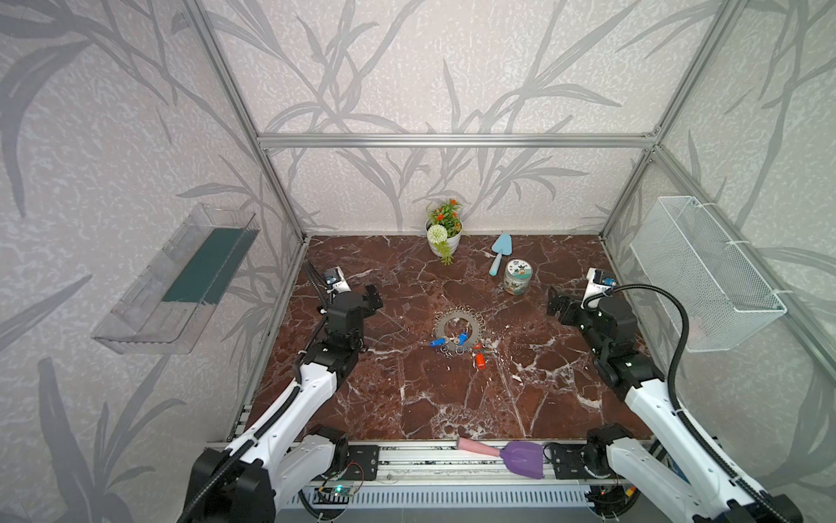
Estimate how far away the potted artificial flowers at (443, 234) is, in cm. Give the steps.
Edge pixels: (443, 204), (443, 264)
Real span ≈ 20.4 cm
Span in pixels = 264 - 204 = 60 px
Focal length ≈ 320 px
Distance = focal length · real span / span in pixels = 320 · 20.4 / 60 = 108.8 cm
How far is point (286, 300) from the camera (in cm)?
107.5
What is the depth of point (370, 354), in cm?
93.1
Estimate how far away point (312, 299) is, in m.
1.059
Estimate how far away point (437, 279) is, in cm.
110.6
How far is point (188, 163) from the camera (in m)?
0.734
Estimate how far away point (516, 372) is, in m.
0.900
